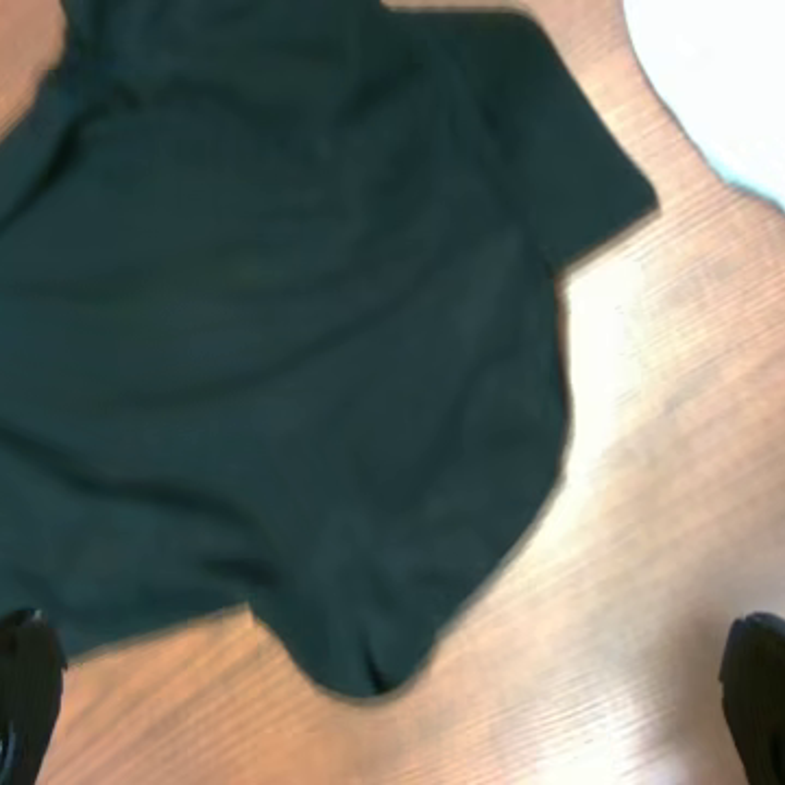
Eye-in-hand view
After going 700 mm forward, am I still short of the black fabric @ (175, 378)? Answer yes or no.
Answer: No.
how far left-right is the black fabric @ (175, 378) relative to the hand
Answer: 141 mm left.
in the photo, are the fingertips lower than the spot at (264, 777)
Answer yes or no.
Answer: No.
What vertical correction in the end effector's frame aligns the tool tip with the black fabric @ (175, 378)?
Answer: 112 mm down.
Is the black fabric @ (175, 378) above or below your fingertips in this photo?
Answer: Above.
